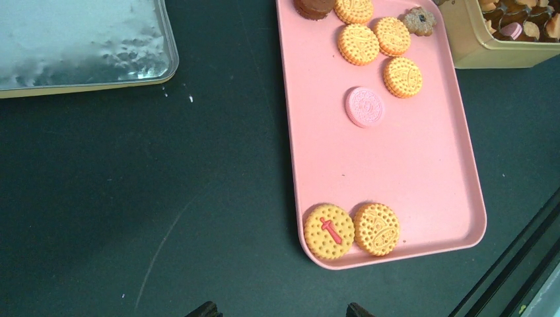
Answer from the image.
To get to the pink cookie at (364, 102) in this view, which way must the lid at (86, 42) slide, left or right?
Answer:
right
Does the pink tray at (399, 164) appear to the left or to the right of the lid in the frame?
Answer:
right
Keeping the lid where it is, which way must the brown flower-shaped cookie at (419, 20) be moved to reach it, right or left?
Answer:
left
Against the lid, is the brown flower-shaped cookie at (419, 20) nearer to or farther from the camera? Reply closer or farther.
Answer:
farther
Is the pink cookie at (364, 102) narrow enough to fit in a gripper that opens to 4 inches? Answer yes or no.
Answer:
yes
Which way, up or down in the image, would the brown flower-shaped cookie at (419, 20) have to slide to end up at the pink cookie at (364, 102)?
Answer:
down
